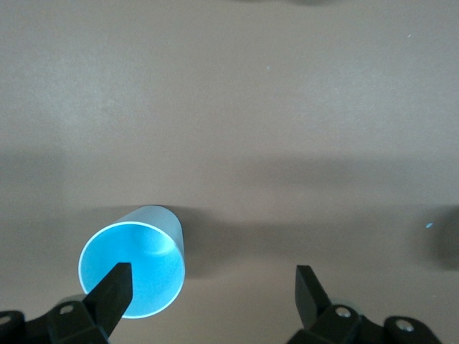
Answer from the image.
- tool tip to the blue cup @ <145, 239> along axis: 113 mm
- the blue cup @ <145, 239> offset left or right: 76 mm to the left
